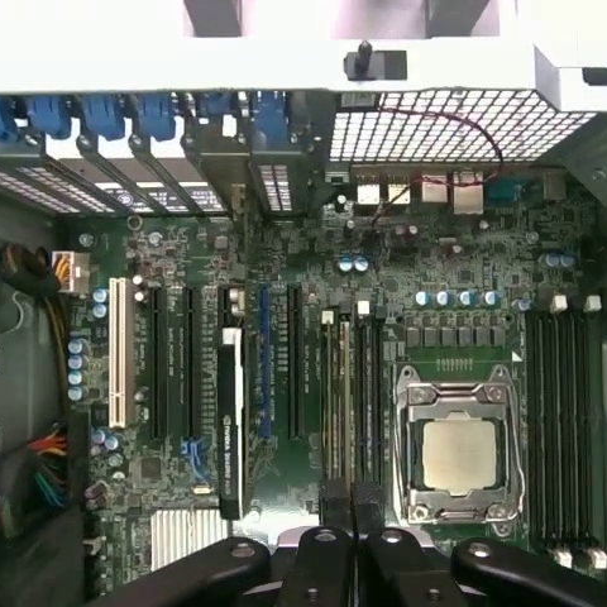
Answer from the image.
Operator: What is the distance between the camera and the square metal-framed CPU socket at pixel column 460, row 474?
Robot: Maybe 29.3 cm.
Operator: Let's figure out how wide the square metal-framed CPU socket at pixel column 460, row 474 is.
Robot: It's about 7.1 cm across.
